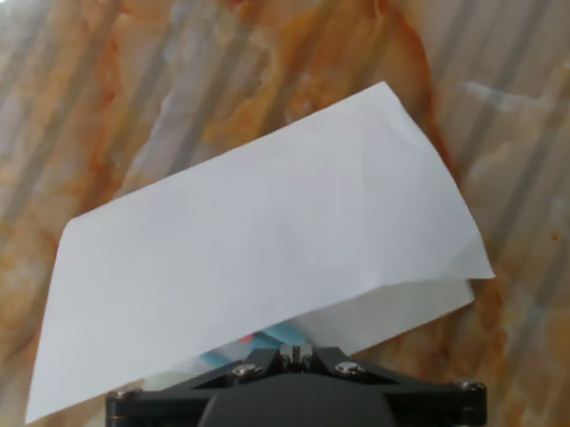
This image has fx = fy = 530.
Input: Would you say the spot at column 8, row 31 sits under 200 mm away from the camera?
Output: no
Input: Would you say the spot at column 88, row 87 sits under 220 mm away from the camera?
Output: no
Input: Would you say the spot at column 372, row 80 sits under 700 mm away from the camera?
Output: yes
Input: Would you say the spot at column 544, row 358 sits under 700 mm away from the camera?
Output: yes
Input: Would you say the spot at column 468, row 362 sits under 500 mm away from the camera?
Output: yes
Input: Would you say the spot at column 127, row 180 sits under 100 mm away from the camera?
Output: no
